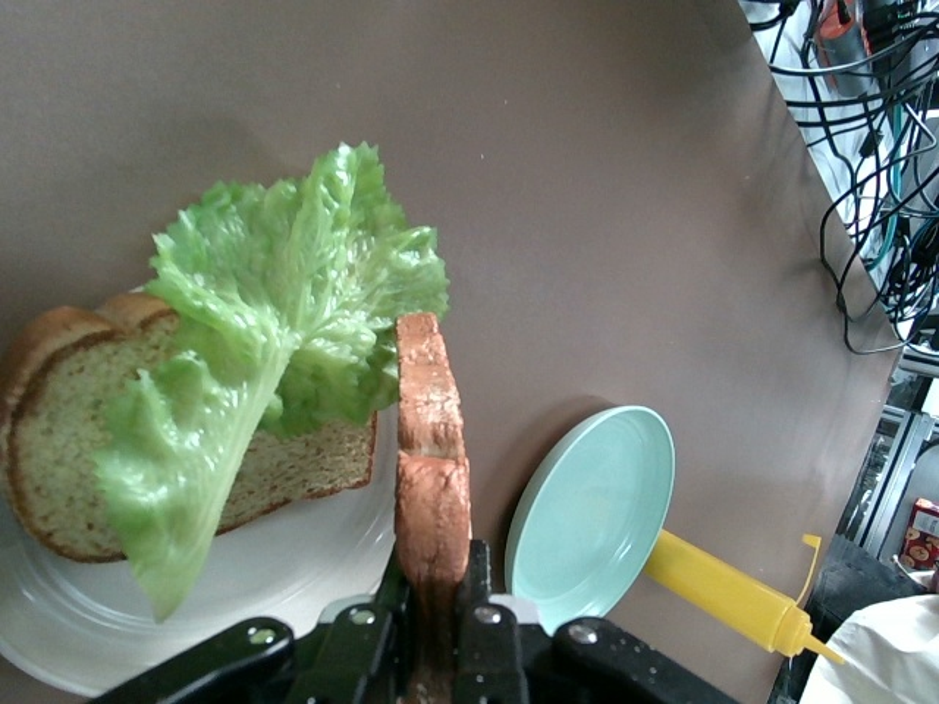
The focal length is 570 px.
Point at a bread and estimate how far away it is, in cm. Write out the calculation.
Pixel: (432, 512)
Edges: (396, 508), (470, 508)
Size in pixels = 470 - 396 = 74 px
Real size ~ 1.7 cm
Distance = focal length * real size / size in pixels = 570 * 1.7 / 74 = 13.1 cm
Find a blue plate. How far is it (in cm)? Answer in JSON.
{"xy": [592, 509], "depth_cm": 47.4}
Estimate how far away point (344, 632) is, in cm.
11.1
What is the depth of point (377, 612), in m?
0.120
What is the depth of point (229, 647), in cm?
10.5
